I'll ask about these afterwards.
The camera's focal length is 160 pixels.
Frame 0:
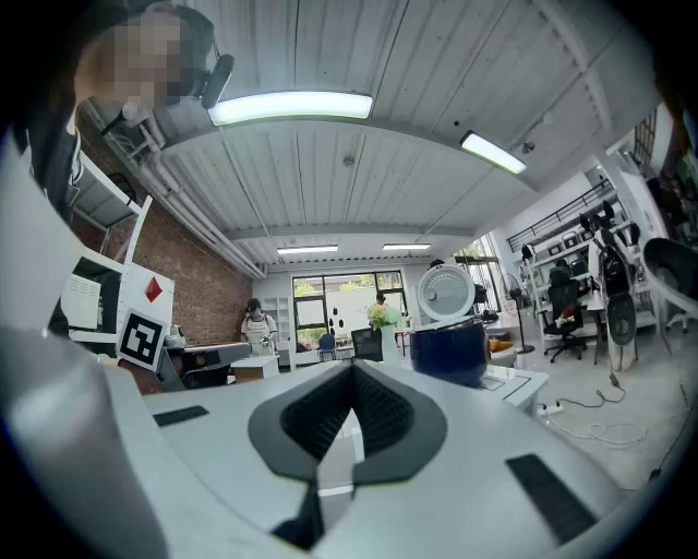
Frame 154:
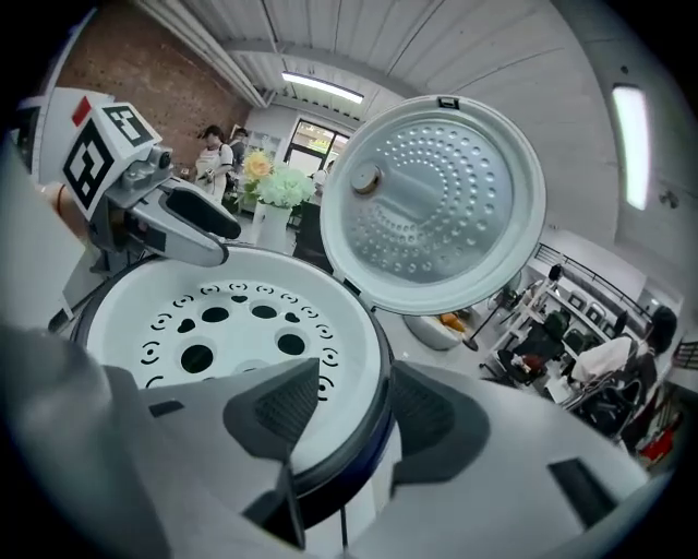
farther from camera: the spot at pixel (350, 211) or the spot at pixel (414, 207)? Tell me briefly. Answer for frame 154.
The spot at pixel (350, 211), I'd say.

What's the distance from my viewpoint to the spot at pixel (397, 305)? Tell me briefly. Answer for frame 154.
I'd estimate 0.5 feet.

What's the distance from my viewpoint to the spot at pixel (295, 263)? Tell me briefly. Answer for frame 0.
Approximately 14.9 feet.

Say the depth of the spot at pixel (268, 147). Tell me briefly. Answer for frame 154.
8.7 feet from the camera.

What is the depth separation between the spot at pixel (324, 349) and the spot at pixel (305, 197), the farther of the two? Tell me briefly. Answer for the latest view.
Roughly 0.7 feet.

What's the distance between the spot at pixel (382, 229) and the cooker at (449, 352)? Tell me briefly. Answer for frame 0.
I'd say 9.8 feet.

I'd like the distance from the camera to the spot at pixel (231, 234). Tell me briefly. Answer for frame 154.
The camera is 0.6 feet from the spot at pixel (231, 234).

